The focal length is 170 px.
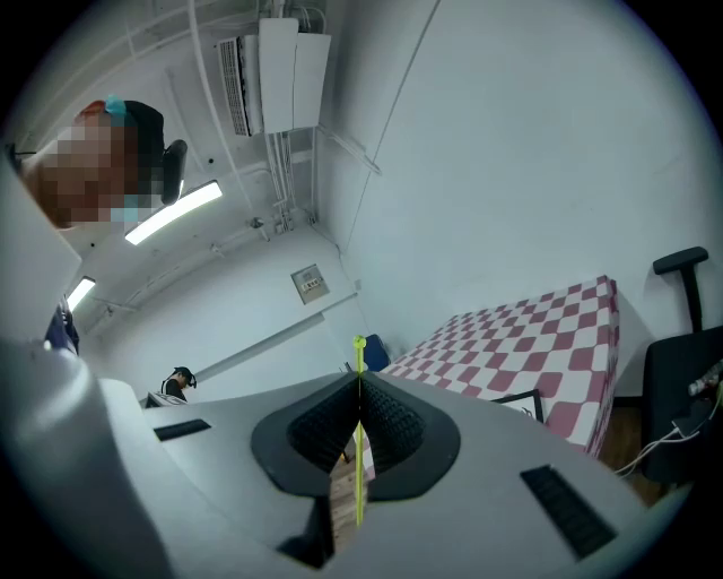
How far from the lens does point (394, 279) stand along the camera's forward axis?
1.774 m

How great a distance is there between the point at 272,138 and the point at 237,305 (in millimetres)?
2365

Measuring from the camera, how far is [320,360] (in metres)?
2.509

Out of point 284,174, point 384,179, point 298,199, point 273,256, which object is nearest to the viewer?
point 384,179

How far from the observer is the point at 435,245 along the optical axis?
1108 mm

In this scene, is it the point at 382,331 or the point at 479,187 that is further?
the point at 382,331

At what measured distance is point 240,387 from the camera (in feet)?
6.821

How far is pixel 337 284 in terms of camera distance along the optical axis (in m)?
2.860

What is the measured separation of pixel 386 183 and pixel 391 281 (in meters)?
0.987

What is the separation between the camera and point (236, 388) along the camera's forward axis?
6.752 feet

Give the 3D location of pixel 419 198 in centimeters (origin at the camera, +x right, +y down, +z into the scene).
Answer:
(38.9, -59.3, 103.2)

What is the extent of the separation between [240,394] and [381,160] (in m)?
3.455

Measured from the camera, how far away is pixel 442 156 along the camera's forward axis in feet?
2.428

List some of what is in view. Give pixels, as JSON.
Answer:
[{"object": "thin yellow-green stick", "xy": [359, 452]}]

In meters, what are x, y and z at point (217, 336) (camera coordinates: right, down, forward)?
(-2.245, 0.769, 2.140)

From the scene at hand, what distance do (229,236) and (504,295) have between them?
134.88 inches

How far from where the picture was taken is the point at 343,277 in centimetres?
292.5

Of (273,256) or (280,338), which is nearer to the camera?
(280,338)
